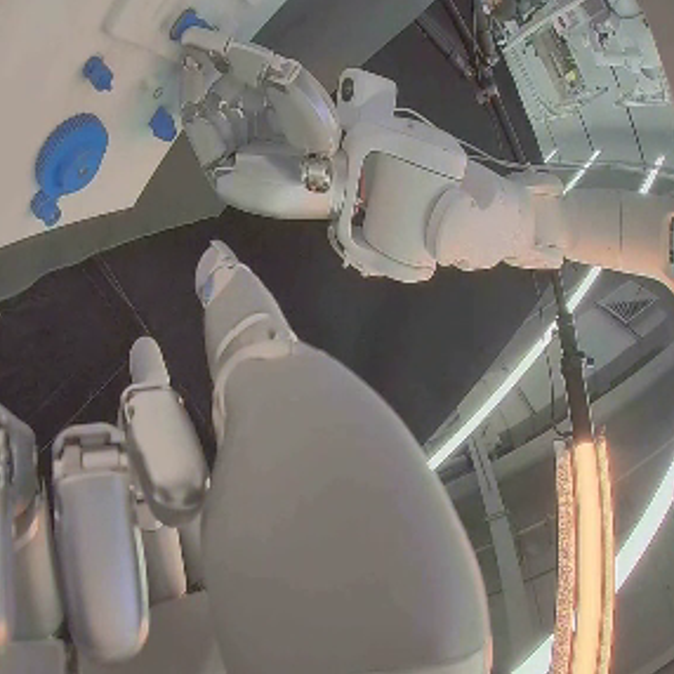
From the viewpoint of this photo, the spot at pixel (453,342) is 1.26 m away.
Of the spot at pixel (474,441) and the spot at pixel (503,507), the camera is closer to the spot at pixel (503,507).
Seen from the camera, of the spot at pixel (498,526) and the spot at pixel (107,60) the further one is the spot at pixel (498,526).
